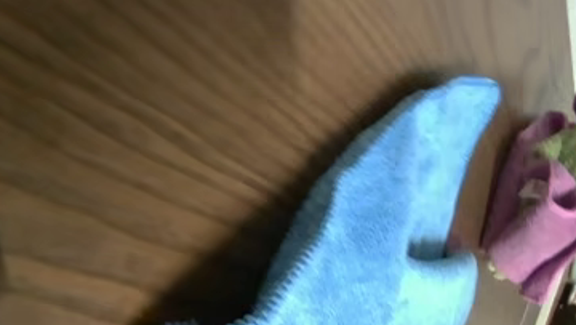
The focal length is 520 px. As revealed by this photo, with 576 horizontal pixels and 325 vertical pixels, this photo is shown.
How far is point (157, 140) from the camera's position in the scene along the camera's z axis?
5.24 inches

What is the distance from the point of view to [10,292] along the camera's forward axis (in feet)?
0.356

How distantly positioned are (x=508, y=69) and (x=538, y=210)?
0.339 ft

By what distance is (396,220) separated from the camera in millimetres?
236

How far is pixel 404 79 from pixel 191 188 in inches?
5.35

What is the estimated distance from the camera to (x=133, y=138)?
12.6 cm

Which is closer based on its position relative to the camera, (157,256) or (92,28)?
(92,28)

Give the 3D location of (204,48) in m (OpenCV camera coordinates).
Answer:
(-0.023, -0.030, 0.139)

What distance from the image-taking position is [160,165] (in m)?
0.136

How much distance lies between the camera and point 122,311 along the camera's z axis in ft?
0.451

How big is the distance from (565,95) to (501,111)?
0.257 metres

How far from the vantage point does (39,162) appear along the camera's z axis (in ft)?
0.351

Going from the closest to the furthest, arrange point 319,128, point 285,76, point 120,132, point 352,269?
point 120,132 → point 285,76 → point 319,128 → point 352,269

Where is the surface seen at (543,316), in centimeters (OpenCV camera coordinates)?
(52.8, 32.1, 110.9)

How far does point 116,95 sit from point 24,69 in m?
0.023

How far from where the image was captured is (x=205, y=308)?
0.167 meters

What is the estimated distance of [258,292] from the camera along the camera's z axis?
0.624 feet

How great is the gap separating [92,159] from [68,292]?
33 mm

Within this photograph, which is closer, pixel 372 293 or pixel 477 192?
pixel 372 293

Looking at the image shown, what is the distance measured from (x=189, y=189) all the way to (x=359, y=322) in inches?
4.84

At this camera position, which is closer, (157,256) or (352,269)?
(157,256)

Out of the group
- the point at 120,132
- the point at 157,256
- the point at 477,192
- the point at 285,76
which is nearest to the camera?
the point at 120,132

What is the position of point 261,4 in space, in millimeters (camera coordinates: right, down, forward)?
(-8, -46, 153)
